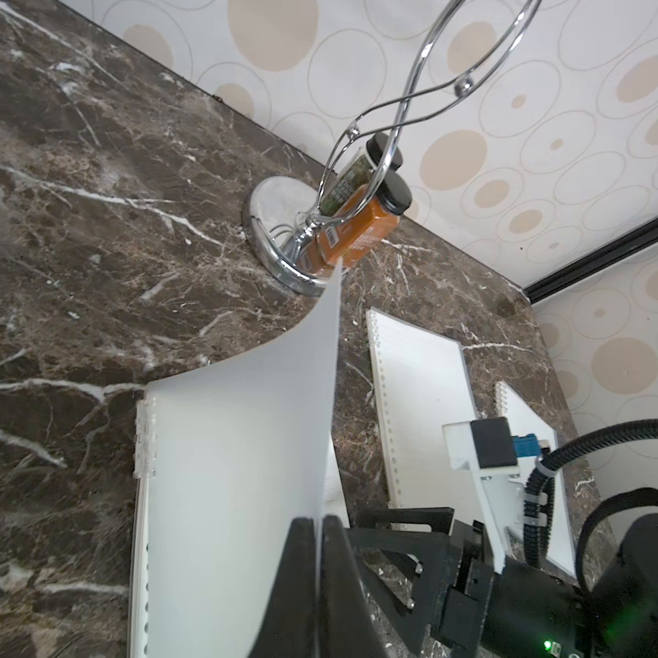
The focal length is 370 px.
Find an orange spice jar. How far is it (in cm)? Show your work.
Position in the image: (347, 240)
Edges: (310, 272), (407, 186)
Span in pixels = sqrt((407 - 310)^2 + (272 - 186)^2) = 130 px
Physical span ≈ 12.9 cm
Depth = focal length * physical span / span in pixels = 370 * 12.9 / 130 = 36.7 cm
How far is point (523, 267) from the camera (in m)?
0.828
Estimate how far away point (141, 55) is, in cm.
41.5
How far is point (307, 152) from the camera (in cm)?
57.1
